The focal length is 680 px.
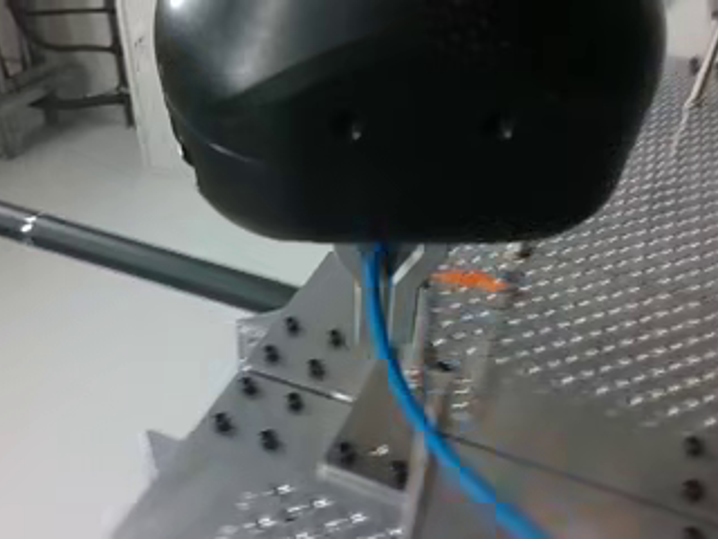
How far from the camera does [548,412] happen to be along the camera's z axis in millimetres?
398

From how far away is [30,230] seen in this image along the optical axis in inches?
22.28

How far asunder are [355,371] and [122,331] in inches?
44.96

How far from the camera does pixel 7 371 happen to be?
1.33 metres

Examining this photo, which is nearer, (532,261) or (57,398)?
(532,261)

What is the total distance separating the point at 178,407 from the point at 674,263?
100.2 cm

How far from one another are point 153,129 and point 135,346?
712mm

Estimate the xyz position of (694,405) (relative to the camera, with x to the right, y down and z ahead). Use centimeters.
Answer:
(19.7, 8.0, 41.0)

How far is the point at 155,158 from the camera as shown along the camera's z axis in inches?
75.17

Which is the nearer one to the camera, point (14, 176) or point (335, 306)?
point (335, 306)

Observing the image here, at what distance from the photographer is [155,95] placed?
5.864 ft

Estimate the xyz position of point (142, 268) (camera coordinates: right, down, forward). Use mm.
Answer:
(-174, -1, 543)

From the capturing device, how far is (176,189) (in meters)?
1.87

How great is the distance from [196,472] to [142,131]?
1674mm

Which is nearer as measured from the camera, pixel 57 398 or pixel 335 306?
pixel 335 306

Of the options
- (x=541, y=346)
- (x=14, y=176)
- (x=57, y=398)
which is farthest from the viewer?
(x=14, y=176)

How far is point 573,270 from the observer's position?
0.51m

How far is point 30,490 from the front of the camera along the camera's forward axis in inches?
44.94

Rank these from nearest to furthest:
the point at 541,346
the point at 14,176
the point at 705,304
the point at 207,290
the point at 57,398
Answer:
the point at 541,346 → the point at 705,304 → the point at 207,290 → the point at 57,398 → the point at 14,176

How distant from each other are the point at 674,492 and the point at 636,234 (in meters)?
0.25

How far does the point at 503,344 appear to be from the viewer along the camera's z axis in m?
0.44

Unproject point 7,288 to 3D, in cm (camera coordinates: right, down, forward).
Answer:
(-79.8, 4.3, 152.6)

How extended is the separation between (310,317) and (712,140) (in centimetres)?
48.3
